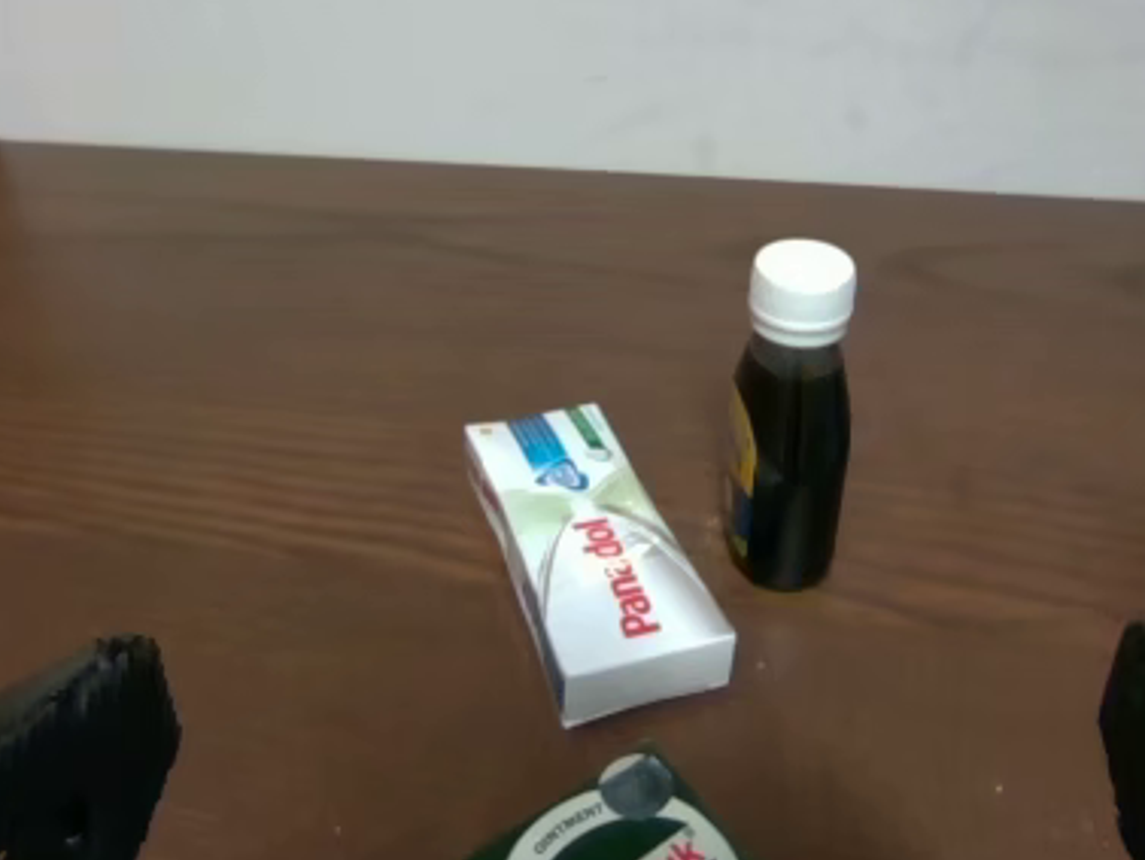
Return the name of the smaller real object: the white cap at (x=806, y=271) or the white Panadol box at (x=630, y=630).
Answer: the white cap
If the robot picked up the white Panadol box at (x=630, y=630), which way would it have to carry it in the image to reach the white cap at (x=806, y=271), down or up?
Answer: up
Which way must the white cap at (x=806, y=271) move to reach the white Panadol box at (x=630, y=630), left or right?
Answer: left
